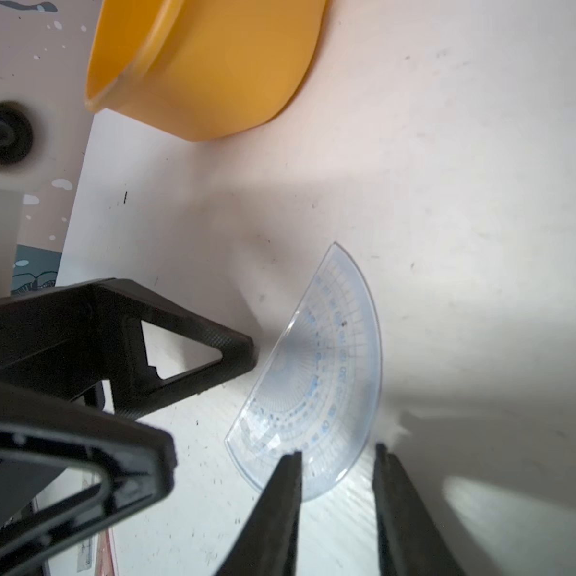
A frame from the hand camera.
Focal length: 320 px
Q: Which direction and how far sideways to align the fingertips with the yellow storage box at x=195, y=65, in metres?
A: Left by 0.056 metres.
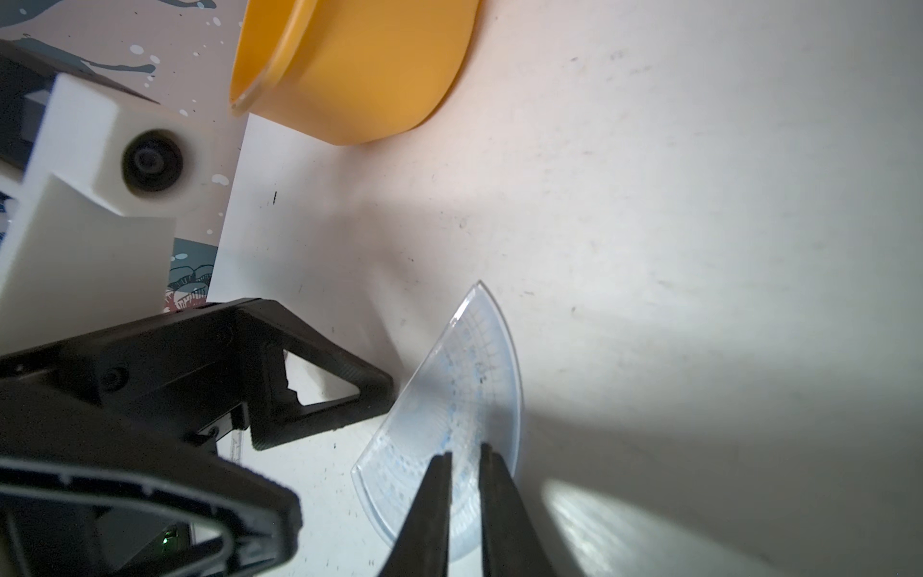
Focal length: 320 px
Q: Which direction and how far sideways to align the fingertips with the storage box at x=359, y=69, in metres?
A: Left by 0.039 metres.
